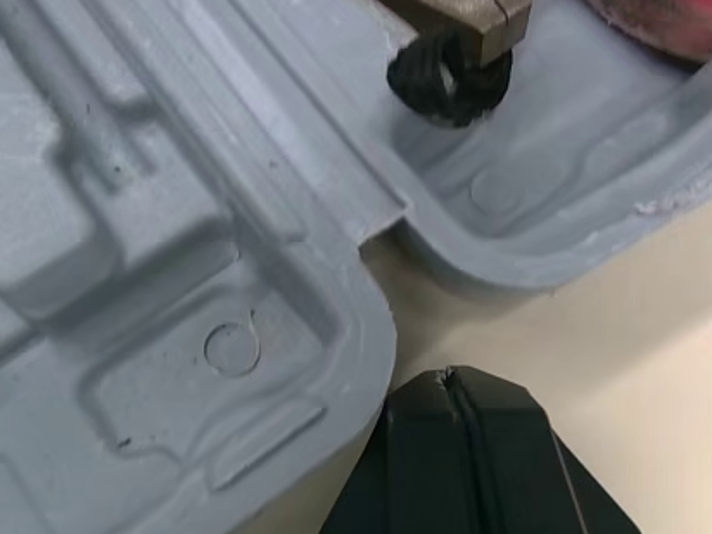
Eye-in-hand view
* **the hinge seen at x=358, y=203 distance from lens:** 0.096 meters.
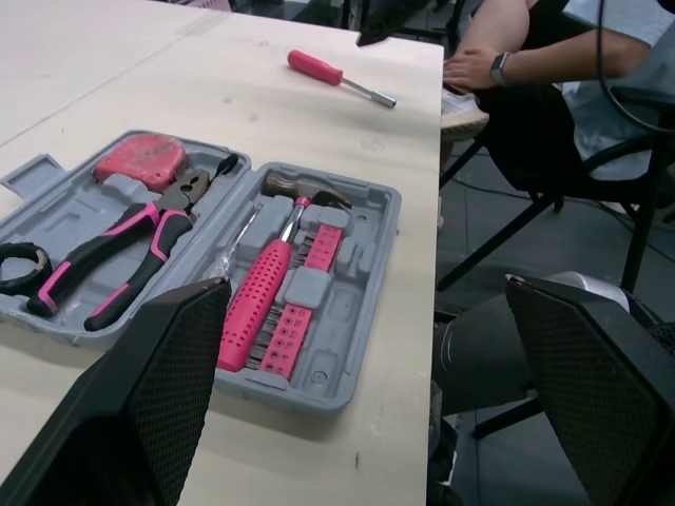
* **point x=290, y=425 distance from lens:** 0.200 meters.
